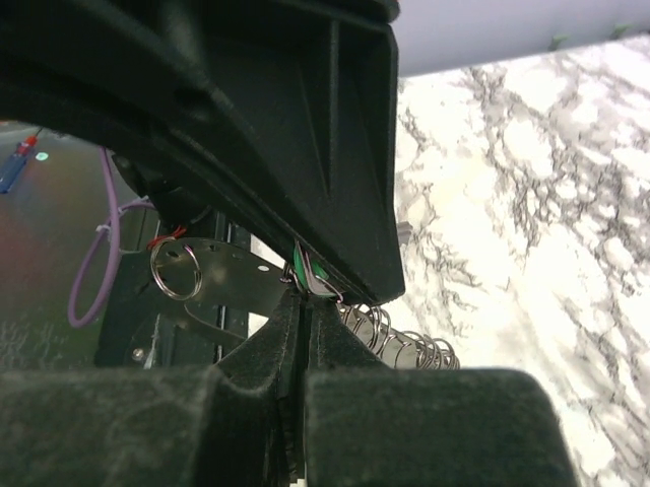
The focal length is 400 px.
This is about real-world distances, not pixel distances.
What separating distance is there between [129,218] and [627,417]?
55.6cm

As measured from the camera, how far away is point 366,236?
0.379 ft

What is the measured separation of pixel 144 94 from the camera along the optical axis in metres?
0.080

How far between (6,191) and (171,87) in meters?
0.682

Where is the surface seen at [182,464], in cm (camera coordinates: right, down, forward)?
(-1.1, 1.7, 3.1)

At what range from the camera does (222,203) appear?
110mm

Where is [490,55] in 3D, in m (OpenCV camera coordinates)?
(0.279, -0.330, 0.679)

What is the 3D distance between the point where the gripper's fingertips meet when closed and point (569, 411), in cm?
26.9

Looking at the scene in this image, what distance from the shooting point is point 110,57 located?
0.234ft

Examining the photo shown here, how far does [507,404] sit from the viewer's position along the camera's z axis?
3.1 centimetres

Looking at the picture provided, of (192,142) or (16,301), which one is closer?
(192,142)

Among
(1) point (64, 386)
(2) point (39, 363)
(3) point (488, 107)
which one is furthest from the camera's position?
(3) point (488, 107)

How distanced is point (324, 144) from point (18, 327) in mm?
480

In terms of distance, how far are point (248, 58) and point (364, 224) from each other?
0.053 metres

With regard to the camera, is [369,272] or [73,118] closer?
[73,118]

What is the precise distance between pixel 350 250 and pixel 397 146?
0.448 meters

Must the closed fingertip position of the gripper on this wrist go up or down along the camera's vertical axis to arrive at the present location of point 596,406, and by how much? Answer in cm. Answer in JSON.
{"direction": "down", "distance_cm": 10.4}

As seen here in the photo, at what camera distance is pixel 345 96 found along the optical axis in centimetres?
11.8

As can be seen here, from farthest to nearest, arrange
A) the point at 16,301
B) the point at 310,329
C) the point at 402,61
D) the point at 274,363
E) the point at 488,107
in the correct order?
1. the point at 402,61
2. the point at 488,107
3. the point at 16,301
4. the point at 310,329
5. the point at 274,363

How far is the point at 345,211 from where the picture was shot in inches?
4.38

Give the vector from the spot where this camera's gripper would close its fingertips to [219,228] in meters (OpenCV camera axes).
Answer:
(-0.121, -0.040, 0.319)

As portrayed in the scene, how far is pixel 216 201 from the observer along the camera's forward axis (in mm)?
110

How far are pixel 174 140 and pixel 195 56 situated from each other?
0.027m

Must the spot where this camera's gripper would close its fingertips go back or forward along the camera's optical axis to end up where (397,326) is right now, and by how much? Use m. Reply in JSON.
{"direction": "forward", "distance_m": 0.219}

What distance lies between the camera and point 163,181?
0.409 meters

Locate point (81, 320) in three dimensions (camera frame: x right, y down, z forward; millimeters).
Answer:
(-262, 78, 420)
